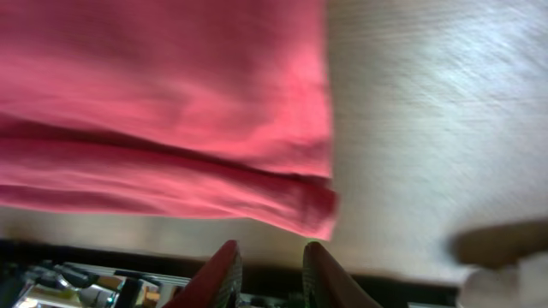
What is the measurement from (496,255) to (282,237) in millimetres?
153

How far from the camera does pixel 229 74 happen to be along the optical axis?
9.3cm

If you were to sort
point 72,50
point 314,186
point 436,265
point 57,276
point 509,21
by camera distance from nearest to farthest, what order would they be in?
1. point 509,21
2. point 72,50
3. point 314,186
4. point 436,265
5. point 57,276

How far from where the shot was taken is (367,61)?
8.9cm

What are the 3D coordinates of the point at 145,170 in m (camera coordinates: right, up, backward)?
(-0.060, -0.008, -0.132)

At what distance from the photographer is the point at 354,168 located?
0.449 feet

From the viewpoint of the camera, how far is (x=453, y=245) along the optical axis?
0.192 metres

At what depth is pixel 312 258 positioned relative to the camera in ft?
0.260

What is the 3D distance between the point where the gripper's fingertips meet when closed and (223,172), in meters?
0.048

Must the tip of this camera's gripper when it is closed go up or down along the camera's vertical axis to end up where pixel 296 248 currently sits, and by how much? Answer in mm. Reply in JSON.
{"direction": "down", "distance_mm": 47}

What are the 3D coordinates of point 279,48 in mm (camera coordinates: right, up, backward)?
(2, 32, -85)

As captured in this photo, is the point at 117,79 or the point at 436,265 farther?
the point at 436,265

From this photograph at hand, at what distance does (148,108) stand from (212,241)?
0.182m

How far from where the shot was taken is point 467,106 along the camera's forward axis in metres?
0.097

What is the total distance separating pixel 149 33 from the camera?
0.088 metres

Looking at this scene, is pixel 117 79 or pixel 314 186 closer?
pixel 117 79

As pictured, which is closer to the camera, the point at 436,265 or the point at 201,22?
the point at 201,22

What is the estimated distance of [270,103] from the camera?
9.9 cm

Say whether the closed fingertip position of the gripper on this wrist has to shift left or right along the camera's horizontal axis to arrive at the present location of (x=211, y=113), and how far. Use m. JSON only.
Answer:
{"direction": "left", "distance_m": 0.023}

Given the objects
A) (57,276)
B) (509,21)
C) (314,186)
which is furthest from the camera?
(57,276)

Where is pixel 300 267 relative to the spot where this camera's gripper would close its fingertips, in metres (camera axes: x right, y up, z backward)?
(0.029, -0.080, -0.184)

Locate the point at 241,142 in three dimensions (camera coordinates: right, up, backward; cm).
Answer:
(-1.3, 0.4, -11.7)

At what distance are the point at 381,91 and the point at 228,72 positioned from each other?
0.054 m

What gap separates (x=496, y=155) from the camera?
0.114 meters

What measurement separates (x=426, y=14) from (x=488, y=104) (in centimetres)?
4.3

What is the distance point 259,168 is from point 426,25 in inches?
3.21

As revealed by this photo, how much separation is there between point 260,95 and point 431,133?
6.9cm
